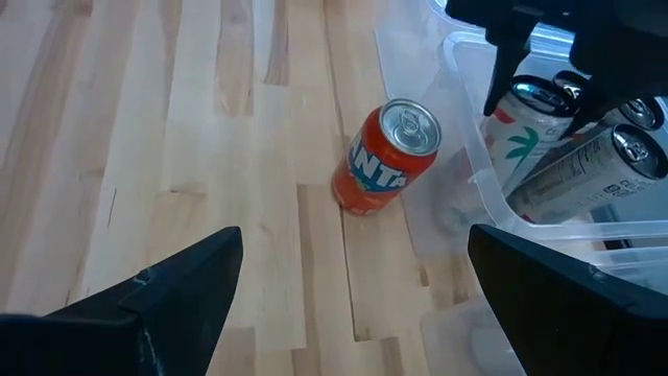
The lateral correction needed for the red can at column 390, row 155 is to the right.
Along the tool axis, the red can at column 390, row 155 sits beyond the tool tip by 6.1 inches.
